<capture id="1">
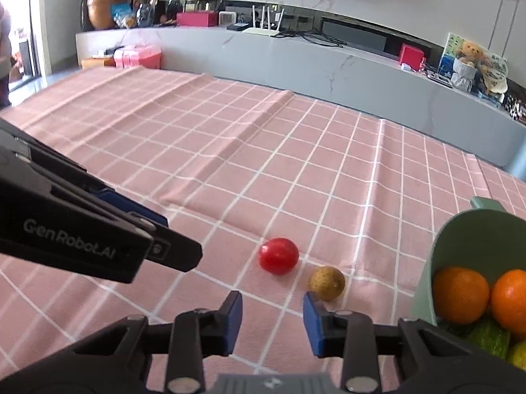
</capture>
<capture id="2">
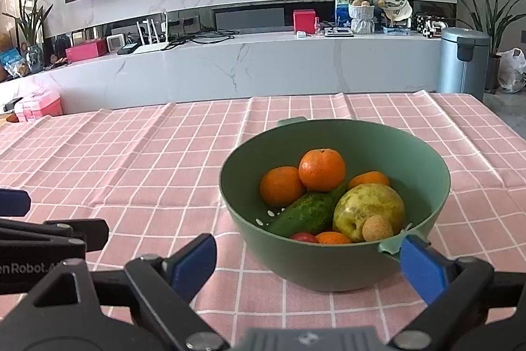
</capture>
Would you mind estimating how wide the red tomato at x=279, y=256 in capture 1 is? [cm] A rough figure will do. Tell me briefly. 3 centimeters or so.
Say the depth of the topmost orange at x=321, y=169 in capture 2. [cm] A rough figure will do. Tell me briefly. The camera is 31 centimeters from the topmost orange at x=321, y=169 in capture 2.
